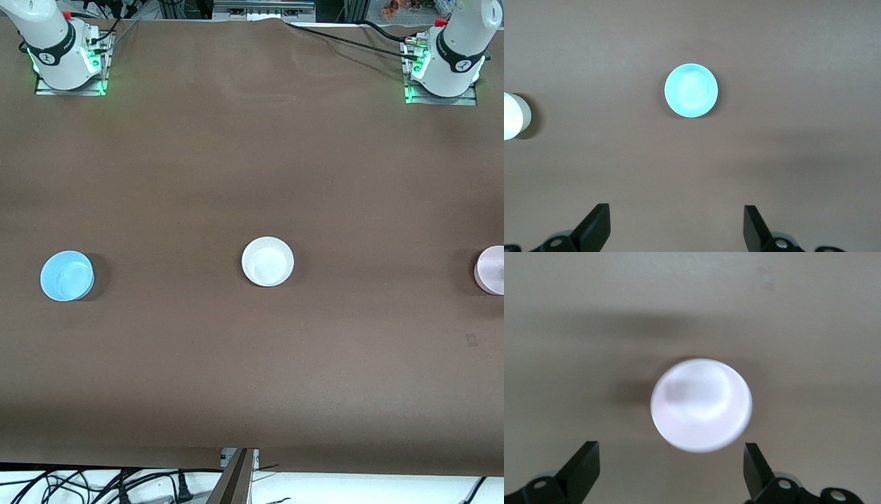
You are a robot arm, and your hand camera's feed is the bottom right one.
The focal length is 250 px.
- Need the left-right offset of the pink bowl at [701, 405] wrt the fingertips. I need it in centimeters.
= right by 3
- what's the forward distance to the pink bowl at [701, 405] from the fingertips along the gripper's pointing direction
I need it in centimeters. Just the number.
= 18
